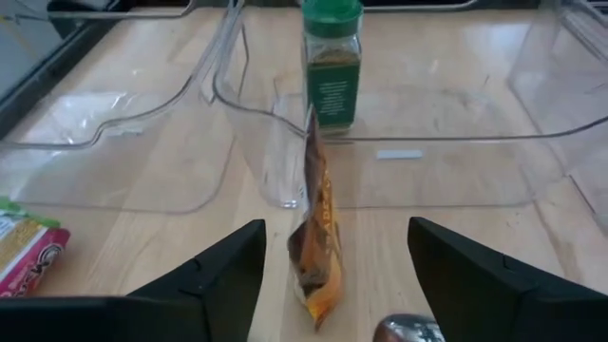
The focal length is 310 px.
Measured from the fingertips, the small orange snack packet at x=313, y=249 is 1.1 centimeters away.
